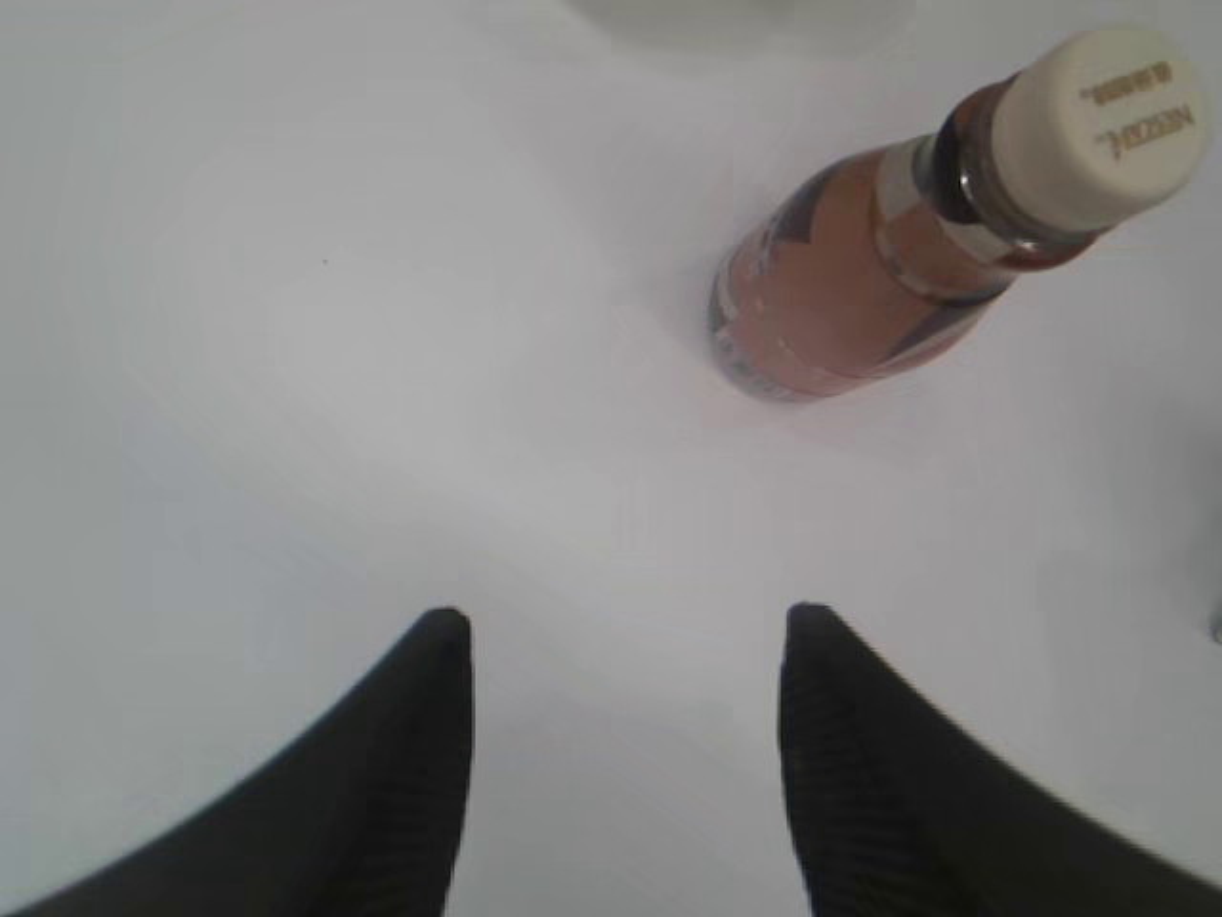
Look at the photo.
The z-distance from the camera to the bottle is 19.7 cm.
Side to side, the width of the bottle is about 3.7 cm.
